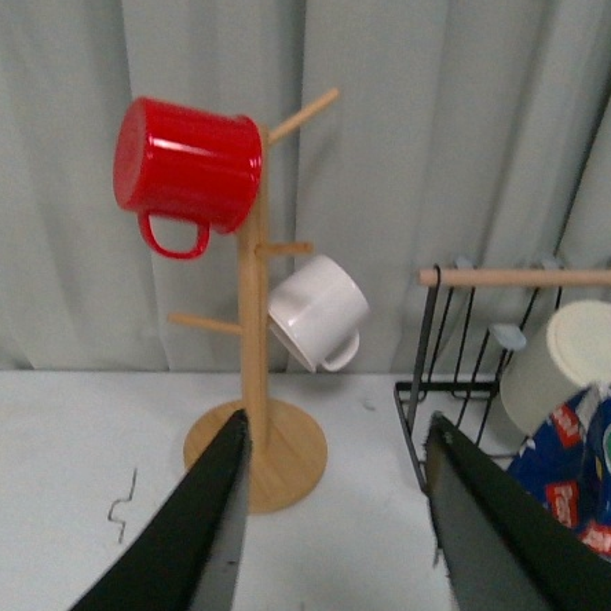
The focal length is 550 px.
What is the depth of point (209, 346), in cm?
55.0
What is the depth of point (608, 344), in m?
0.373
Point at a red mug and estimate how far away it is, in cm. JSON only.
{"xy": [187, 164], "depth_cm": 30.0}
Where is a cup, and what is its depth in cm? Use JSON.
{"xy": [319, 306], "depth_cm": 41.4}
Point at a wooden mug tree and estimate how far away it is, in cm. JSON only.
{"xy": [288, 460], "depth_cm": 47.2}
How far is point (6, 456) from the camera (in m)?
0.485
